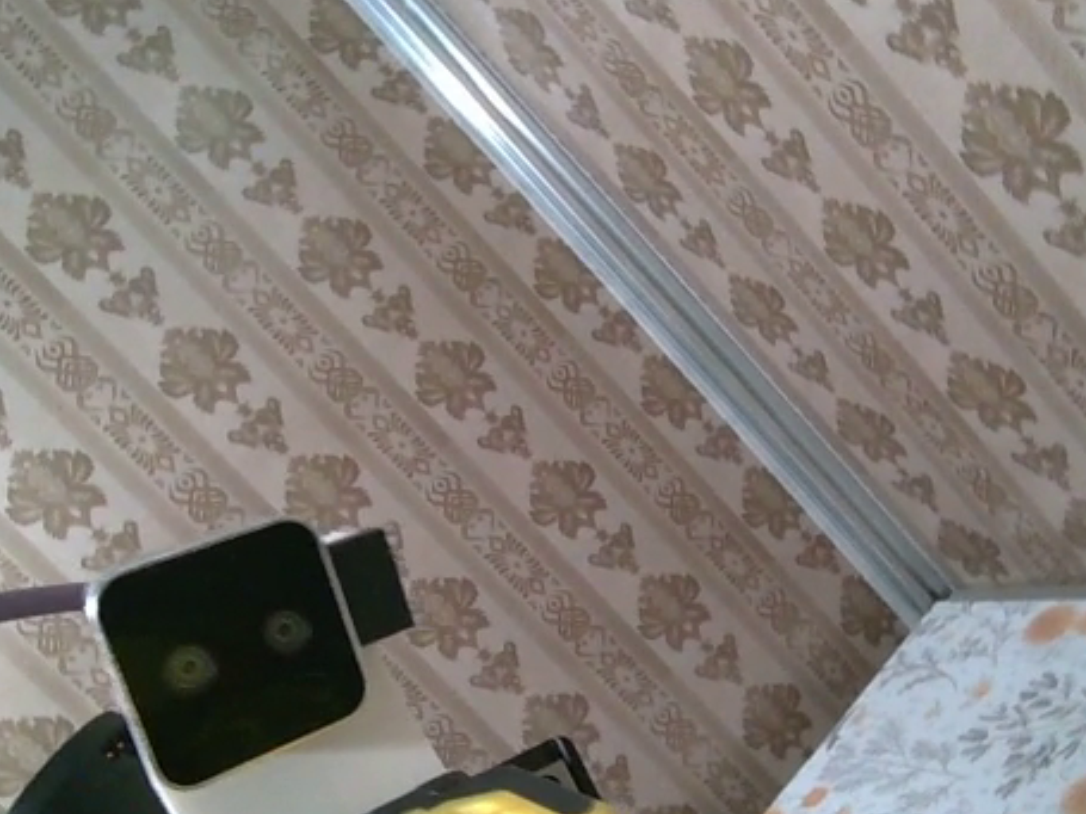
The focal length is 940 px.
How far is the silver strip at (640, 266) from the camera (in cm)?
80.4
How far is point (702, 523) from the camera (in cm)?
82.6
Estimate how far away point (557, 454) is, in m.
0.795
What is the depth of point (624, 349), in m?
0.819
